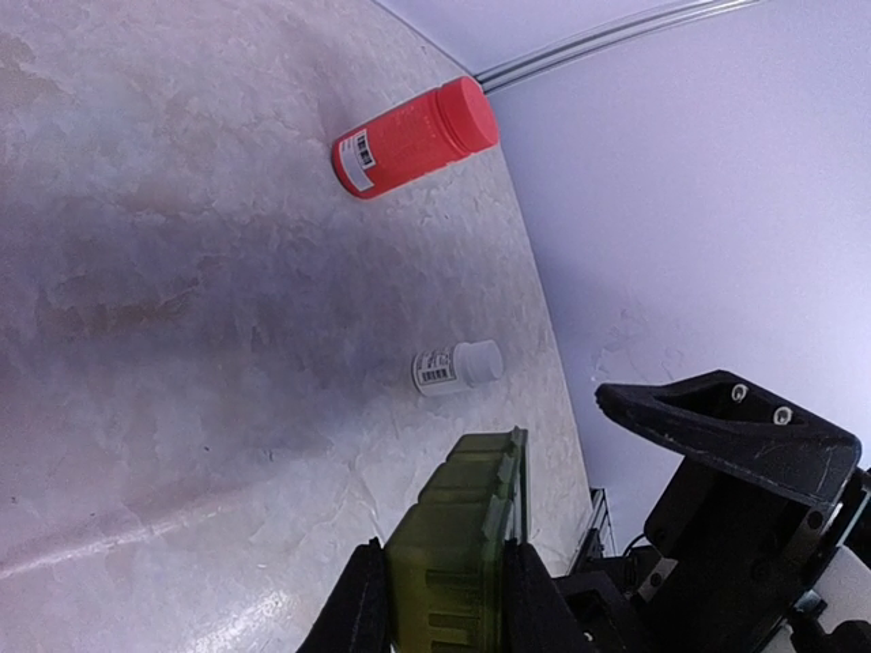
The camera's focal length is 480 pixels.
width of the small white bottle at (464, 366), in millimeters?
31 mm
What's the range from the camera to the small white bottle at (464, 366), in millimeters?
329 mm
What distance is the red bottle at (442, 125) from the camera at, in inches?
11.1 in
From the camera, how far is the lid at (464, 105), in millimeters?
272 mm
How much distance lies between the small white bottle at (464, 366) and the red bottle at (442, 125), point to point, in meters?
0.160 m
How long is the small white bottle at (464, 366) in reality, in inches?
2.6 in
